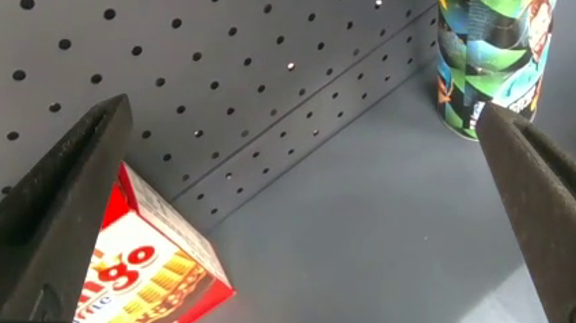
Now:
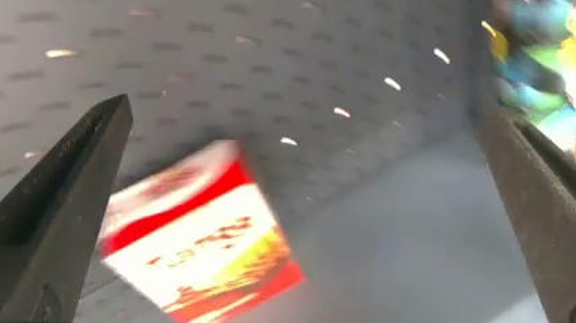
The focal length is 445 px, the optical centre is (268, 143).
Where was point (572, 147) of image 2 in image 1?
[529, 99]
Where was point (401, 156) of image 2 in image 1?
[340, 128]
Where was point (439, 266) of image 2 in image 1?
[391, 256]
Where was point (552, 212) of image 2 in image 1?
on the gripper
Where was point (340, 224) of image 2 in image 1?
[276, 217]
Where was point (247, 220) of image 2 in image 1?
[147, 251]
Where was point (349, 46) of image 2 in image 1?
[257, 8]
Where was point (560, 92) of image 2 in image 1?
[521, 46]
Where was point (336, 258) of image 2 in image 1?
[274, 259]
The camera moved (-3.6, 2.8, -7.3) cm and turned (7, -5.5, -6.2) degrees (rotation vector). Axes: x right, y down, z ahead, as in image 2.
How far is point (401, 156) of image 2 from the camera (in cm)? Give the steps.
Same point in image 1: (340, 128)
Lens distortion: small
With the camera's turn undone = (340, 128) rotated by (-7, 5.5, 6.2) degrees = (383, 193)
Shift in y = 193 - 156 = 37 px
Pixels from centre = 193 - 143 = 50 px
Depth = (focal length · move down - pixels from centre · move ahead) / shift = (445 · 2.8 - 50 · (-7.3)) / 37 = (1246 - (-365)) / 37 = 1611 / 37 = 43.5 cm
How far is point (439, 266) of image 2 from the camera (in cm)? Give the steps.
Same point in image 1: (391, 256)
Lens distortion: small
With the camera's turn undone = (391, 256) rotated by (-7, 5.5, 6.2) degrees = (428, 337)
Shift in y = 337 - 266 = 71 px
Pixels from centre = 337 - 143 = 194 px
Depth = (focal length · move down - pixels from centre · move ahead) / shift = (445 · 2.8 - 194 · (-7.3)) / 71 = (1246 - (-1416.2)) / 71 = 2662.2 / 71 = 37.5 cm
